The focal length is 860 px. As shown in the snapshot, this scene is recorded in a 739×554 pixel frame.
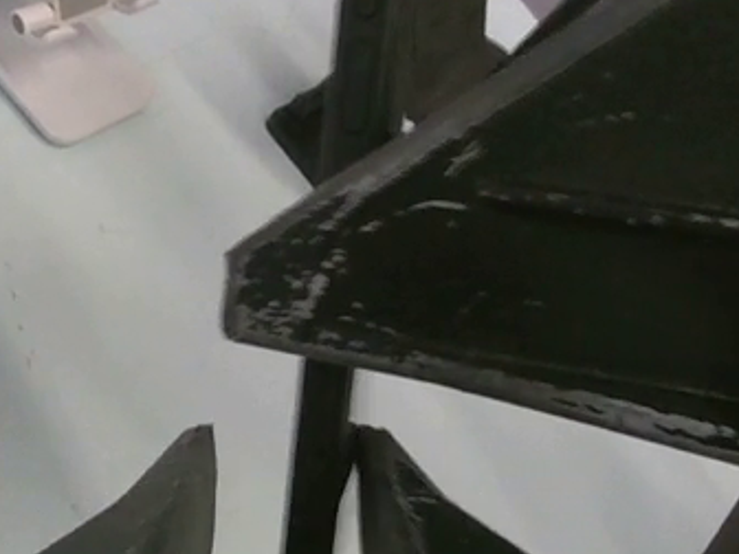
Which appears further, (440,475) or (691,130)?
(440,475)

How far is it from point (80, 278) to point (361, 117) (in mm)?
288

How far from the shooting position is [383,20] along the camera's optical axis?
0.112 metres

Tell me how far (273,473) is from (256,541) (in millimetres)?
33

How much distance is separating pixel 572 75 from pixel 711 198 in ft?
0.067

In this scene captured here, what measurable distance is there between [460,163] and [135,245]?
1.042ft

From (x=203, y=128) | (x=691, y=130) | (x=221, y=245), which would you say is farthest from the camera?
(x=203, y=128)

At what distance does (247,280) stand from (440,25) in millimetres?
325

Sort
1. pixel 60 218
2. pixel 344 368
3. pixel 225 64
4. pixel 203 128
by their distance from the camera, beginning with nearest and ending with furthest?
pixel 344 368, pixel 60 218, pixel 203 128, pixel 225 64

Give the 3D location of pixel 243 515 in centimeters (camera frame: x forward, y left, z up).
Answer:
(36.1, 5.5, -10.3)

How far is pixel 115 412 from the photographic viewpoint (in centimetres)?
35.2

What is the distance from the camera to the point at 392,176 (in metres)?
0.104

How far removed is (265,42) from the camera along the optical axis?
0.509m

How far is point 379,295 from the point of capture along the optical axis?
0.106 m

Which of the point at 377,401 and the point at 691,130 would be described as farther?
the point at 377,401

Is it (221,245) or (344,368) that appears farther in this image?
(221,245)

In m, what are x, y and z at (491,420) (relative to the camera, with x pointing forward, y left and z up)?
(0.462, -0.064, -0.077)

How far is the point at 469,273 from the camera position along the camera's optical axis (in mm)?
104

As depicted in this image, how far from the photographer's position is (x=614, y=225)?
101mm

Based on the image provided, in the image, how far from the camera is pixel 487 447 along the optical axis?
0.452 meters

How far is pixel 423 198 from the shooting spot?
0.104 m

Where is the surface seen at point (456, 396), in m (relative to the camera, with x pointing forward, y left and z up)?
(0.458, -0.045, -0.064)

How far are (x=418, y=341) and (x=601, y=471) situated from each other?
0.414 meters
